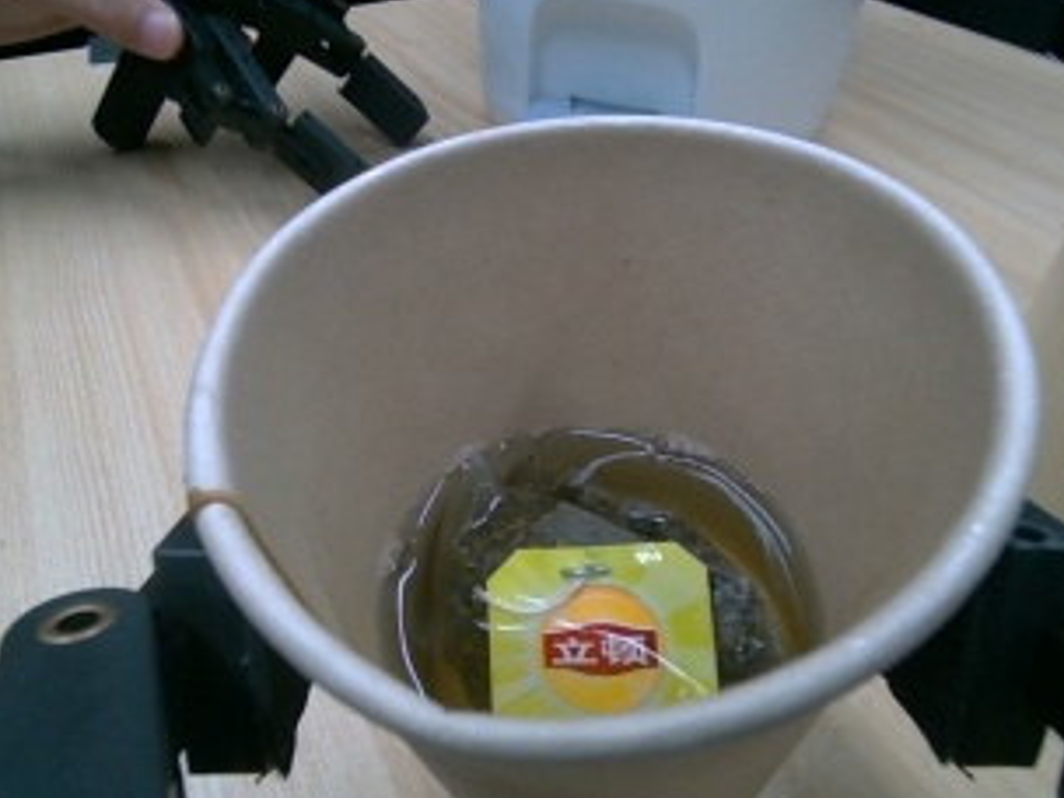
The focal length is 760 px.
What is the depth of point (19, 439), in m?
0.225
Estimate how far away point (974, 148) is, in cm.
37.1
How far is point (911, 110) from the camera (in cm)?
40.3
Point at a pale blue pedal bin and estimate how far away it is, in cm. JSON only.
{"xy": [666, 40], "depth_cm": 30.3}
